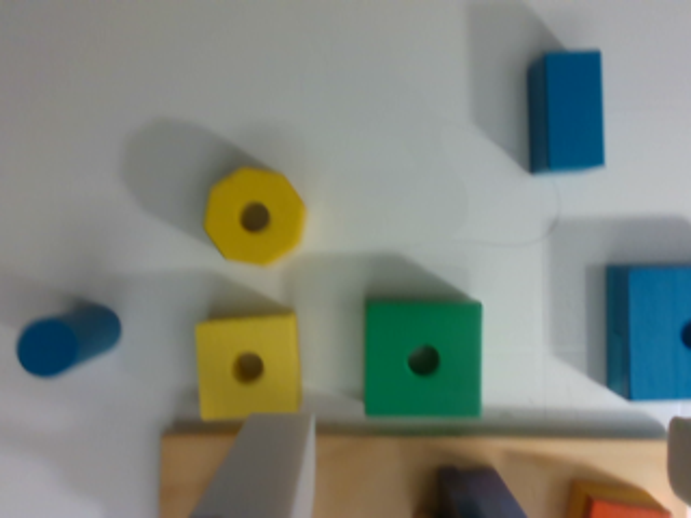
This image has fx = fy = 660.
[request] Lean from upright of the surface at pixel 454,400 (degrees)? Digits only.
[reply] 88
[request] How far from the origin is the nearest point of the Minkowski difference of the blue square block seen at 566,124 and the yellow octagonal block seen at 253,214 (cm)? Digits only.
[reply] 12
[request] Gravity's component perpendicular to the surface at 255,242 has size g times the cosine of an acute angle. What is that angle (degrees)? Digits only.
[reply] 3
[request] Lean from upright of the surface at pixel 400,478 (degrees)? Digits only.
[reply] 89
